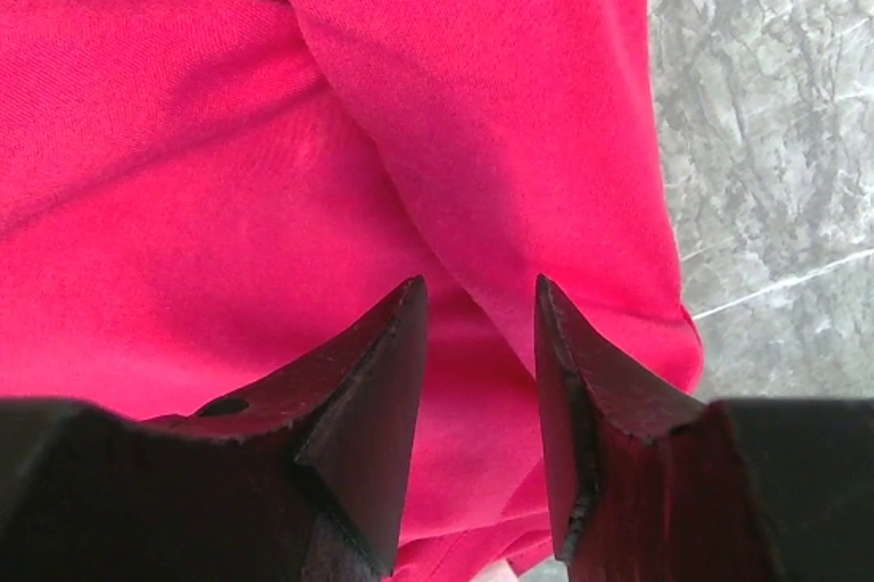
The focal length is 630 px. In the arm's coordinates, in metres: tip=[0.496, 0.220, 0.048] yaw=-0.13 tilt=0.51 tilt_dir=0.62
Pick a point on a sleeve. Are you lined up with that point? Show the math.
Sleeve: at (504, 75)
Spot straight below the gripper: (460, 263)
Offset right in the picture ≈ 0.011 m
Offset up in the picture ≈ 0.048 m
Picture right, in the arm's axes = (cos(yaw), sin(yaw)) = (cos(-0.13), sin(-0.13)) = (0.992, -0.130)
Picture up, in the arm's axes = (-sin(yaw), cos(yaw)) = (0.130, 0.992)
Move = offset right · picture right + offset up · picture up = 0.011 · (0.992, -0.130) + 0.048 · (0.130, 0.992) = (0.017, 0.046) m
New position = tip + move = (0.496, 0.220) + (0.017, 0.046) = (0.513, 0.266) m
Distance to move = √(0.017² + 0.046²) = 0.049 m
Lined up (within 0.02 m)? 0.049 ≥ 0.02, so no
